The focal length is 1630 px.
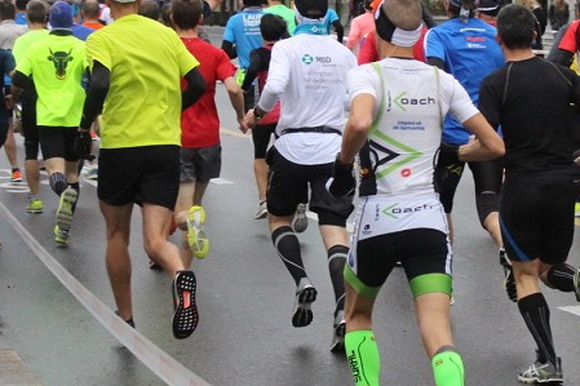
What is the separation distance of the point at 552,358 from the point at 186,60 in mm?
2497

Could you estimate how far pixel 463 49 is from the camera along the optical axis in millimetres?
9490

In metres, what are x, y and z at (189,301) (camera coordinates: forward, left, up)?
(7.91, 0.48, -0.52)

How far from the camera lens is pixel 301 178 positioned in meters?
9.10

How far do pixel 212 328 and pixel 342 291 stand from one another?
0.97 meters

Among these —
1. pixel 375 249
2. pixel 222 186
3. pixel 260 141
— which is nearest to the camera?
pixel 375 249

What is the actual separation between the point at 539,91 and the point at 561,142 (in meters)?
0.26

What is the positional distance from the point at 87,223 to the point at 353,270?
749 centimetres

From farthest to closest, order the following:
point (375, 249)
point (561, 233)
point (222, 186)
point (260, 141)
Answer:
point (222, 186) → point (260, 141) → point (561, 233) → point (375, 249)

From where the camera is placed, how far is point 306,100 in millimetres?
9087

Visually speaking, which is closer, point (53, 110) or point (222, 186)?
point (53, 110)

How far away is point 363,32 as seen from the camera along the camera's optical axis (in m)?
14.5

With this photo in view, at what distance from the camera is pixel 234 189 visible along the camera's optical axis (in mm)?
15408

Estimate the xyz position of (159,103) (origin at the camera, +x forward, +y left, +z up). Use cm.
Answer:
(836, 66, 46)

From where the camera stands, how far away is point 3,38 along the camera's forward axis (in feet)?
51.8

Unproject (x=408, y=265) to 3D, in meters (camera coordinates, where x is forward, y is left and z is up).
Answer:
(5.96, -0.44, -0.27)

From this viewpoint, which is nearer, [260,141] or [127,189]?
[127,189]

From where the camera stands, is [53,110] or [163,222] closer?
[163,222]

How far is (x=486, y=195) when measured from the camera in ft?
30.3

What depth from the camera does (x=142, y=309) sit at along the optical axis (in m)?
9.60

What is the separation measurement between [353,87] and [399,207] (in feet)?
1.65

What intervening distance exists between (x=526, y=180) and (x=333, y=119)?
2029 mm

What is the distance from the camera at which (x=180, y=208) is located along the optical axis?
11001mm
